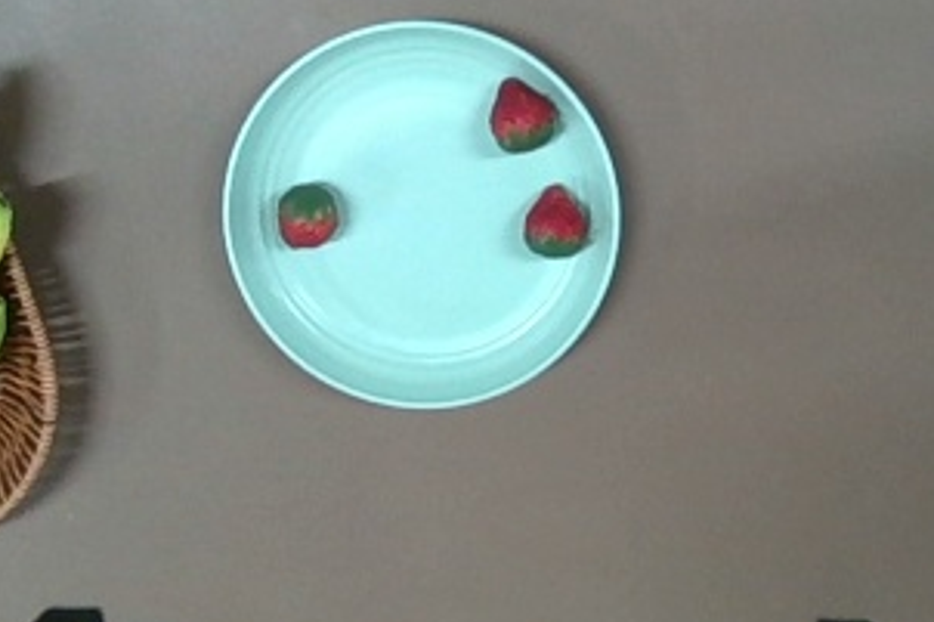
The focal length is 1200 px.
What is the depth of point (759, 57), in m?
0.604
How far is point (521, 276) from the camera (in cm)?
62.2
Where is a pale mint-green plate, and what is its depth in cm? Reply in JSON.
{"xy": [425, 307], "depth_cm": 62.8}
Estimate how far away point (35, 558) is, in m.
0.670
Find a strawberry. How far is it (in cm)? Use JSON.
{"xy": [521, 112], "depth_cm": 58.3}
